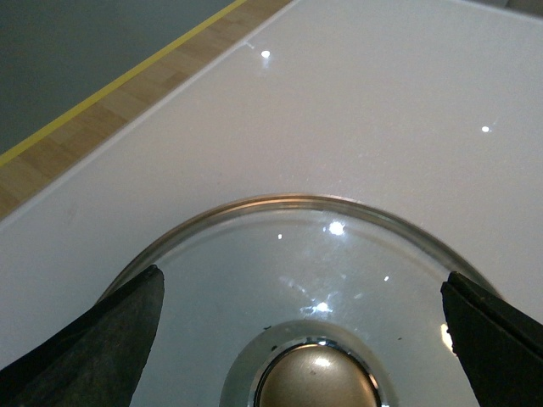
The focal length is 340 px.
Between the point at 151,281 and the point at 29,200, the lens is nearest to the point at 151,281.
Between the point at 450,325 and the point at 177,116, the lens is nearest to the point at 450,325.
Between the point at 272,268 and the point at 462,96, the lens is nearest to the point at 272,268.
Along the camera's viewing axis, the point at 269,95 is 31 cm out.
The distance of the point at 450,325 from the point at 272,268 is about 12 cm.
